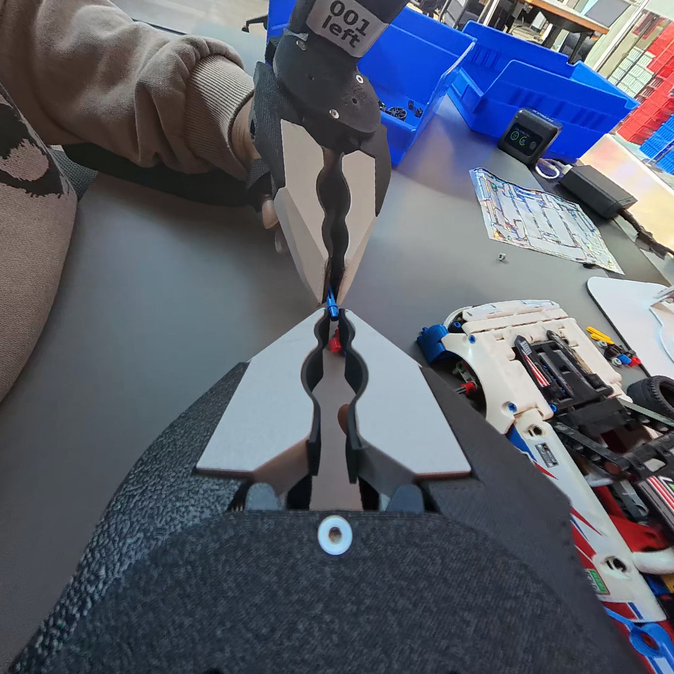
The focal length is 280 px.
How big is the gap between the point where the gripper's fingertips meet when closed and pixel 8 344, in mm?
179

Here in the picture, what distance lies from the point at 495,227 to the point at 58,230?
1.432ft

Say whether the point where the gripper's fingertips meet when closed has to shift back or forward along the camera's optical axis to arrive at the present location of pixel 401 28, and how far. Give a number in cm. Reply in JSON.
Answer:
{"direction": "forward", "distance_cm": 32.3}

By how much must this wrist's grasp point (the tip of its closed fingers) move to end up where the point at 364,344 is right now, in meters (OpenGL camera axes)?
(0.010, -0.017, 0.047)

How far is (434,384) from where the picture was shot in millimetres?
88

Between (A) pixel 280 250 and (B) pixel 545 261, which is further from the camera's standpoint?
(B) pixel 545 261

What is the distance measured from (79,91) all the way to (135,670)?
33.5 cm

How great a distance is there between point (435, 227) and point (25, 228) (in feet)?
1.151

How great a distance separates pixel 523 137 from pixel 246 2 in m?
4.048

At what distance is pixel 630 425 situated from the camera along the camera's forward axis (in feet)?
0.619

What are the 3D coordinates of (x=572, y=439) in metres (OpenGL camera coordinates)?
(0.130, -0.057, -0.156)

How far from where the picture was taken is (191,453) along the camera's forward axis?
6.7cm

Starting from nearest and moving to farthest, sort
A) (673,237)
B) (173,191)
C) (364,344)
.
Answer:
(364,344), (173,191), (673,237)

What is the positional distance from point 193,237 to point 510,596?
0.275 metres

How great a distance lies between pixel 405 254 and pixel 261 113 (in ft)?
0.603

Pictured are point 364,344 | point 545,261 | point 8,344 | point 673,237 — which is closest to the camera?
point 364,344

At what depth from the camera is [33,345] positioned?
0.166 meters

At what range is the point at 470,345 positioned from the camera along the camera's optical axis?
19.0 centimetres

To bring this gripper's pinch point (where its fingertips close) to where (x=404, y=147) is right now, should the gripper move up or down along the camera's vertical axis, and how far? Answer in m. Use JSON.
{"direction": "up", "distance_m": 0.223}

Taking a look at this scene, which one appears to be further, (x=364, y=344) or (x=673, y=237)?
(x=673, y=237)

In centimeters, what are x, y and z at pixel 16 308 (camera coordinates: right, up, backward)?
(-18.0, 1.6, -15.9)

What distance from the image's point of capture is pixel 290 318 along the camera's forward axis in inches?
8.65

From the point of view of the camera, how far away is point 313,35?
0.554 feet

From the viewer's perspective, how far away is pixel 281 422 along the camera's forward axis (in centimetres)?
7.5

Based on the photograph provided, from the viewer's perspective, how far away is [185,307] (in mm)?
203

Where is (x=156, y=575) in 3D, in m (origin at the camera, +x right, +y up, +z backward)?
(-0.029, -0.038, -0.045)

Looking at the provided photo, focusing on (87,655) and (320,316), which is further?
(320,316)
